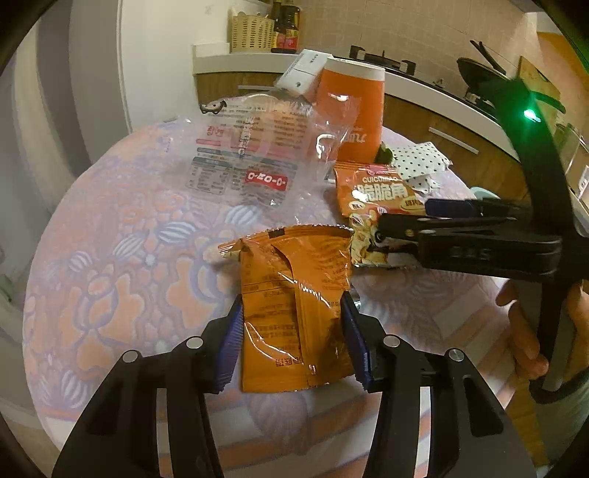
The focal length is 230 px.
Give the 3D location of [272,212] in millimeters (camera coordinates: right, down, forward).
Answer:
(-18, -25, 183)

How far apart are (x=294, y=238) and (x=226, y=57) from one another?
576 millimetres

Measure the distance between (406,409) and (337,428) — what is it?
6.9 cm

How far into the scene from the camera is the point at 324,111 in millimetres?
168

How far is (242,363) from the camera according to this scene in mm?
103

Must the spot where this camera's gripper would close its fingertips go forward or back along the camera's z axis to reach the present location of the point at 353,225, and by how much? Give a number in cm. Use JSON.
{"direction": "forward", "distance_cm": 3.5}

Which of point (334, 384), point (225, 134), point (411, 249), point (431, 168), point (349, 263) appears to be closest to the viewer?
point (334, 384)

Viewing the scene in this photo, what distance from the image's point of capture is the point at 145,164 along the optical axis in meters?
0.22

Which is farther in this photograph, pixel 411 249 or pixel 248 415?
pixel 411 249

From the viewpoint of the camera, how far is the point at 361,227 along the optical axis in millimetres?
165

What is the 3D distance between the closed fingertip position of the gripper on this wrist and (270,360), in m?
0.04

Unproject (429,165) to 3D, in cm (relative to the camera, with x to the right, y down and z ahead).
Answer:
(15.7, -9.1, 21.8)

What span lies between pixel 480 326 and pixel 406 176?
0.17 metres

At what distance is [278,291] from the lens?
11.2 cm

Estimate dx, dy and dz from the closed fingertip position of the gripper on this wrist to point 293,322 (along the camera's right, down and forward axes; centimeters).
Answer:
(0.0, 0.4, -2.4)

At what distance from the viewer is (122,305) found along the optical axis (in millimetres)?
116

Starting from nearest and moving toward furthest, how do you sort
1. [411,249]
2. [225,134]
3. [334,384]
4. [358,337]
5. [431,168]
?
[358,337]
[334,384]
[411,249]
[225,134]
[431,168]

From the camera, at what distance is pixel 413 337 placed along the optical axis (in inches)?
4.83

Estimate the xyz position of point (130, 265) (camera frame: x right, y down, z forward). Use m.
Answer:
(-0.122, 0.016, 0.136)

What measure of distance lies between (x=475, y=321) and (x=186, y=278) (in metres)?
0.22

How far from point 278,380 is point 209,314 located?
2.22 inches

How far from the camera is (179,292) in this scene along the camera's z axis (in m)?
0.13

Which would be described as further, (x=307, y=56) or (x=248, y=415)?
(x=307, y=56)

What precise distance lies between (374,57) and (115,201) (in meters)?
0.79

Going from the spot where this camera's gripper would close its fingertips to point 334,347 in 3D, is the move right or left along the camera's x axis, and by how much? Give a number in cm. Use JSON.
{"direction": "right", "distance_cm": 2.0}

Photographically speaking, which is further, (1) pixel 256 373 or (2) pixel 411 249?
(2) pixel 411 249

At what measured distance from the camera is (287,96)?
0.18 m
